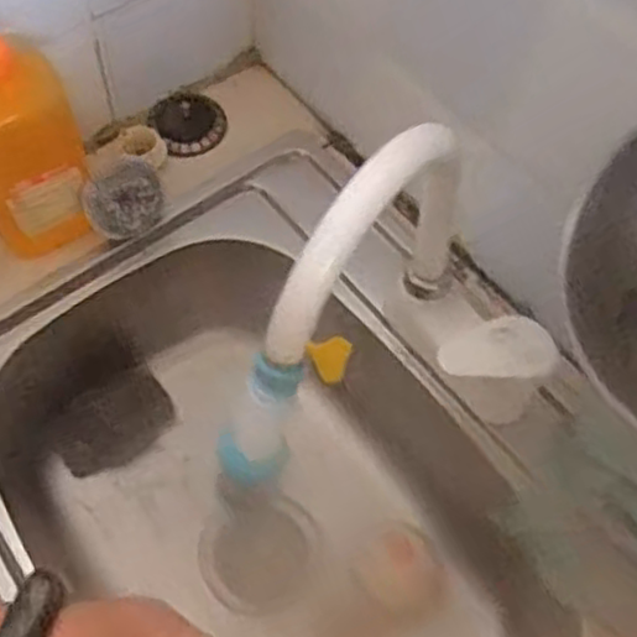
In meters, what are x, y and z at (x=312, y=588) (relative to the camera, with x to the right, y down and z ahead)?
(-0.008, 0.232, 0.743)

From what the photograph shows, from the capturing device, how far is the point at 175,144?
74.8 cm

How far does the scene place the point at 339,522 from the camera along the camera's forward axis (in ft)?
2.477

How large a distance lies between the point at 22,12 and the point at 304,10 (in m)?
0.246

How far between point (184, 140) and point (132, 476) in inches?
12.41

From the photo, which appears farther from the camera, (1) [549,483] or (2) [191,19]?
(2) [191,19]

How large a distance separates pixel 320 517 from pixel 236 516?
7.7 cm

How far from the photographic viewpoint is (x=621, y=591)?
58.7 centimetres

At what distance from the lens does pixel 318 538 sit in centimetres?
75.8

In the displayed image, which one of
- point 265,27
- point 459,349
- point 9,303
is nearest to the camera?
point 459,349

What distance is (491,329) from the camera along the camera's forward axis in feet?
1.948

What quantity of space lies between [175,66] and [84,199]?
0.559 ft

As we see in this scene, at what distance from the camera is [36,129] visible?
59.7 centimetres

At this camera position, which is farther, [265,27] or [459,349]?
[265,27]

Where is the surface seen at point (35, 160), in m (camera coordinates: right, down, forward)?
(-0.214, -0.120, 0.618)

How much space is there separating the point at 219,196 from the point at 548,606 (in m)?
0.408

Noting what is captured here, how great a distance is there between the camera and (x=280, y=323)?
0.425 meters

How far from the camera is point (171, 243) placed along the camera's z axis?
0.719 metres

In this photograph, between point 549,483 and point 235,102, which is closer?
point 549,483

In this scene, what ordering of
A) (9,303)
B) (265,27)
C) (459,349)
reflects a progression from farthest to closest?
(265,27), (9,303), (459,349)

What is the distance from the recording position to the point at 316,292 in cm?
42.1

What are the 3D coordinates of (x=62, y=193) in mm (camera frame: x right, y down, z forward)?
(-205, -100, 658)

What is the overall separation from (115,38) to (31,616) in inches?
19.59
